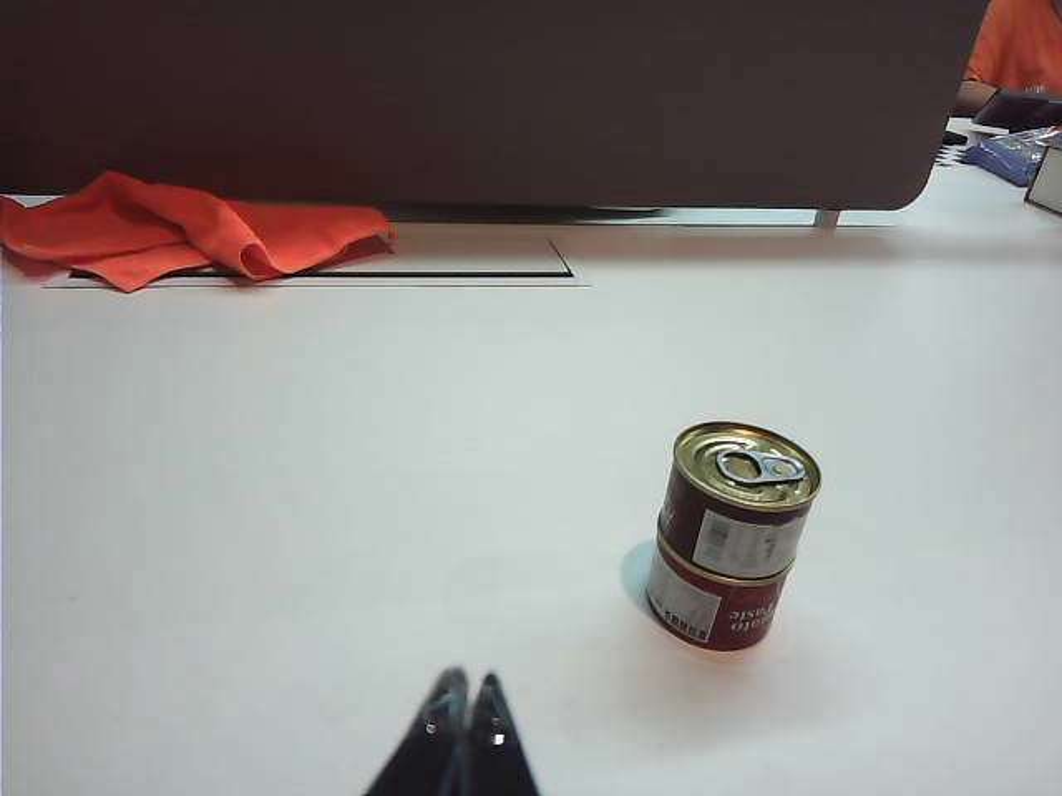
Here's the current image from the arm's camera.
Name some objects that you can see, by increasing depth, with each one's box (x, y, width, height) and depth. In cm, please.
- tomato paste can: [657, 421, 164, 158]; 26.3 cm
- tomato paste can: [647, 536, 143, 114]; 28.8 cm
- red cloth: [0, 172, 393, 120]; 59.4 cm
- black monitor: [0, 0, 986, 209]; 70.3 cm
- blue plastic bag: [964, 128, 98, 59]; 109.6 cm
- black tablet: [972, 90, 90, 41]; 129.8 cm

